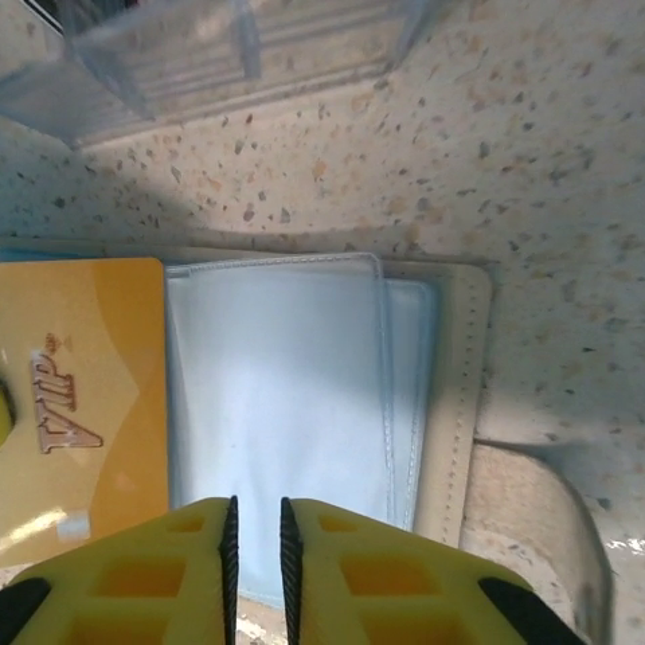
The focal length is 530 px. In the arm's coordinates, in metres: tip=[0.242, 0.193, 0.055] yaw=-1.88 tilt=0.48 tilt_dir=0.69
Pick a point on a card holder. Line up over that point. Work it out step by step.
Card holder: at (276, 403)
Where the gripper would land: (331, 429)
Gap right in the picture ≈ -0.015 m
Gap up in the picture ≈ 0.005 m
Picture right, in the arm's axes = (cos(yaw), sin(yaw)) = (cos(-1.88), sin(-1.88)) = (-0.304, -0.953)
Picture up, in the arm's axes = (-sin(yaw), cos(yaw)) = (0.953, -0.304)
Move = gap right * picture right + gap up * picture up = -0.015 * (-0.304, -0.953) + 0.005 * (0.953, -0.304) = (0.009, 0.013) m
Goal = tip + move = (0.242, 0.193) + (0.009, 0.013) = (0.251, 0.206) m
Distance to move = sqrt(0.009^2 + 0.013^2) = 0.016 m
Lined up already (within 0.02 m)? 0.016 < 0.02, so yes
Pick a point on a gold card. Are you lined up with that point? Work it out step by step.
Gold card: at (82, 362)
Where the gripper would land: (331, 429)
Gap right in the picture ≈ -0.058 m
Gap up in the picture ≈ 0.017 m
Picture right, in the arm's axes = (cos(yaw), sin(yaw)) = (cos(-1.88), sin(-1.88)) = (-0.304, -0.953)
Picture up, in the arm's axes = (-sin(yaw), cos(yaw)) = (0.953, -0.304)
Move = gap right * picture right + gap up * picture up = -0.058 * (-0.304, -0.953) + 0.017 * (0.953, -0.304) = (0.034, 0.050) m
Goal = tip + move = (0.242, 0.193) + (0.034, 0.050) = (0.276, 0.243) m
Distance to move = sqrt(0.034^2 + 0.050^2) = 0.060 m
Lined up (within 0.02 m)? 0.060 >= 0.02, so no
